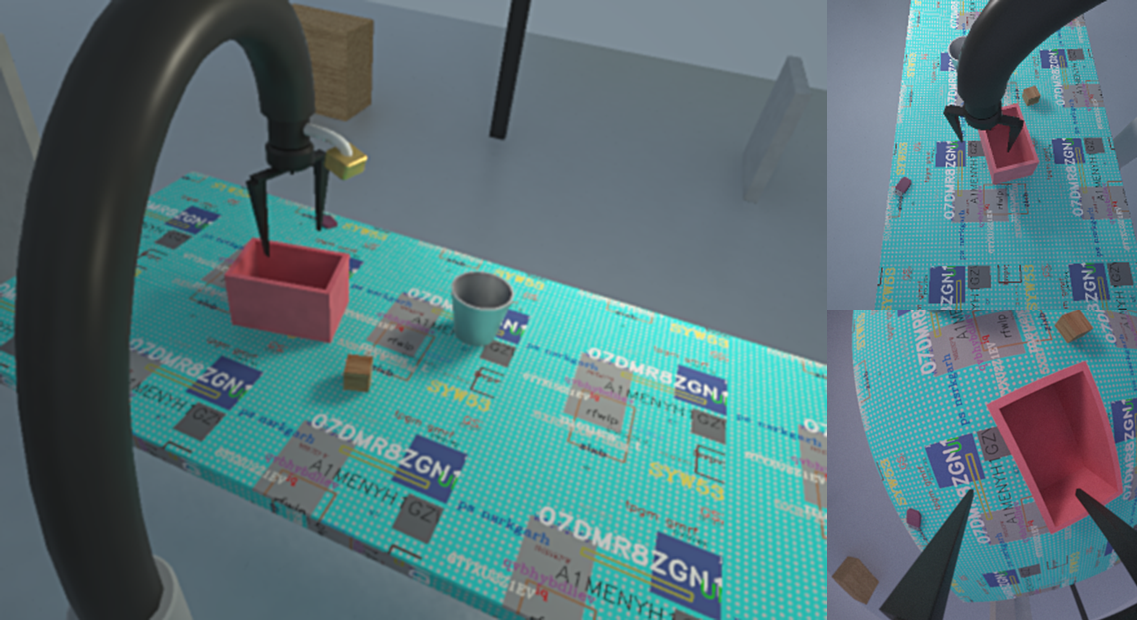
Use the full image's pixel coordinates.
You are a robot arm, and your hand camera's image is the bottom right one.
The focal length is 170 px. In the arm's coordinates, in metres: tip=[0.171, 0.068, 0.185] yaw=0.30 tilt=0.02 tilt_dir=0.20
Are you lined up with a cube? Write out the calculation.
Cube: pixel (1073, 325)
Spot straight below the gripper: (1015, 462)
Gap right in the picture: about 0.065 m
Gap up in the picture: about 0.184 m
Picture right, in the arm's axes = (cos(yaw), sin(yaw)) = (cos(0.30), sin(0.30)) = (0.955, 0.296)
Picture up, in the arm's axes = (-sin(yaw), cos(yaw)) = (-0.296, 0.955)
Move = gap right * picture right + gap up * picture up = 0.065 * (0.955, 0.296) + 0.184 * (-0.296, 0.955) = (0.008, 0.195) m
Target = tip + move = (0.171, 0.068) + (0.008, 0.195) = (0.179, 0.263) m
Distance to move = sqrt(0.008^2 + 0.195^2) = 0.195 m
Lined up (within 0.02 m)? 0.195 >= 0.02, so no
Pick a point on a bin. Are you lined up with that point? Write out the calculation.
Bin: pixel (1061, 443)
Spot straight below the gripper: (1015, 462)
Gap right in the picture: about 0.061 m
Gap up in the picture: about 0.028 m
Picture right, in the arm's axes = (cos(yaw), sin(yaw)) = (cos(0.30), sin(0.30)) = (0.955, 0.296)
Picture up, in the arm's axes = (-sin(yaw), cos(yaw)) = (-0.296, 0.955)
Move = gap right * picture right + gap up * picture up = 0.061 * (0.955, 0.296) + 0.028 * (-0.296, 0.955) = (0.050, 0.045) m
Target = tip + move = (0.171, 0.068) + (0.050, 0.045) = (0.221, 0.113) m
Distance to move = sqrt(0.050^2 + 0.045^2) = 0.067 m
Lined up (within 0.02 m)? 0.067 >= 0.02, so no
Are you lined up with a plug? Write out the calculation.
Plug: pixel (914, 519)
Spot straight below the gripper: (1015, 462)
Gap right in the picture: about -0.162 m
Gap up in the picture: about -0.101 m
Picture right, in the arm's axes = (cos(yaw), sin(yaw)) = (cos(0.30), sin(0.30)) = (0.955, 0.296)
Picture up, in the arm's axes = (-sin(yaw), cos(yaw)) = (-0.296, 0.955)
Move = gap right * picture right + gap up * picture up = -0.162 * (0.955, 0.296) + (-0.101) * (-0.296, 0.955) = (-0.125, -0.144) m
Target = tip + move = (0.171, 0.068) + (-0.125, -0.144) = (0.046, -0.076) m
Distance to move = sqrt((-0.125)^2 + (-0.144)^2) = 0.191 m
Lined up (within 0.02 m)? 0.191 >= 0.02, so no
